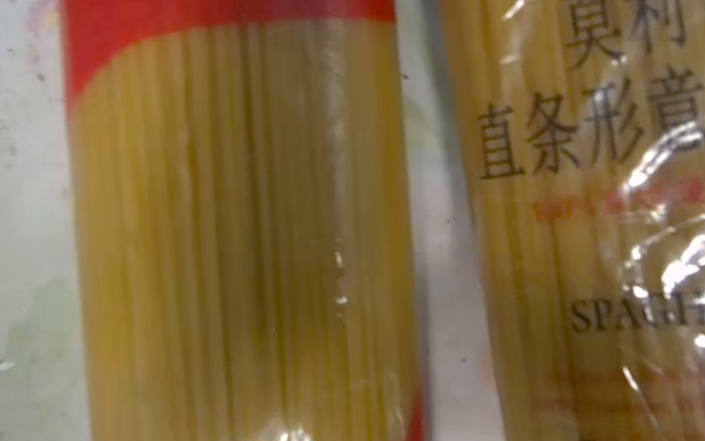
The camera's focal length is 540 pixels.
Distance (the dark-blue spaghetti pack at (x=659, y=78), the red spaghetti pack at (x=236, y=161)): 0.083 metres
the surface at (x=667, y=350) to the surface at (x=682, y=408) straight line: 0.010 metres
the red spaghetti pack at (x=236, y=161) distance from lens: 0.114 metres
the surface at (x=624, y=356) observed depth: 0.104 metres
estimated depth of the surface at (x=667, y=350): 0.102 metres
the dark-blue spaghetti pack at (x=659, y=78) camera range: 0.096 metres
